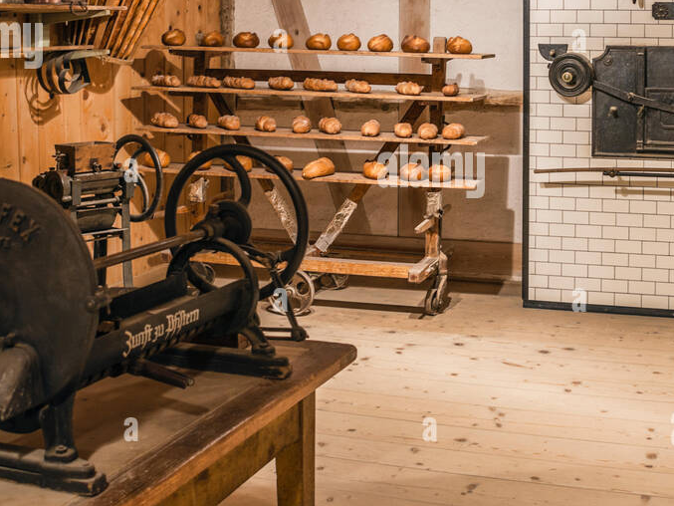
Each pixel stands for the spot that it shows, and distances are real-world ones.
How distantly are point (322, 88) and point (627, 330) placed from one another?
2464 mm

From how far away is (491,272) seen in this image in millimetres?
7305

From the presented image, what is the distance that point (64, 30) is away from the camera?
6239mm

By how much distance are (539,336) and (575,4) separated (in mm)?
2062

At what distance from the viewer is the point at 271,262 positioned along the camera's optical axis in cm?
251

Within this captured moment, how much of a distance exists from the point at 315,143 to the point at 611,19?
2313mm

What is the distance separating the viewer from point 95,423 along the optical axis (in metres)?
2.19

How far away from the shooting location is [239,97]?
7.81 m

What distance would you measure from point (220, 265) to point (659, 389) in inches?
131

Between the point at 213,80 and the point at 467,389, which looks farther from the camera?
the point at 213,80

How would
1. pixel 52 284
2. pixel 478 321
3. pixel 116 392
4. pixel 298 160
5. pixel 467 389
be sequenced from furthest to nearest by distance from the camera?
pixel 298 160, pixel 478 321, pixel 467 389, pixel 116 392, pixel 52 284

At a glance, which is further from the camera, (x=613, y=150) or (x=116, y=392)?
(x=613, y=150)

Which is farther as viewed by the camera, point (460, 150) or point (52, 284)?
point (460, 150)

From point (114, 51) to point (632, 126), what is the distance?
10.4 ft

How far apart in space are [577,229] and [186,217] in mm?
2785

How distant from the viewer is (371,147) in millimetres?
7436

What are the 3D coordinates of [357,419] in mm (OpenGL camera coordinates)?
(95, -729, -4658)

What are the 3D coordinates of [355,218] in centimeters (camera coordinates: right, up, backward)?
(14, 25, -759)

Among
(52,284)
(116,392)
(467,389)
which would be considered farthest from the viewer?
(467,389)

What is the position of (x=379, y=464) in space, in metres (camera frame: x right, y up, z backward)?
(0.17, -0.82, -4.14)

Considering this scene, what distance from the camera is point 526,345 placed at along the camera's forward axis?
19.1 ft

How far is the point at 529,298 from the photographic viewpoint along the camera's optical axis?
22.1 feet

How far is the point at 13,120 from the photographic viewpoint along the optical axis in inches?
236
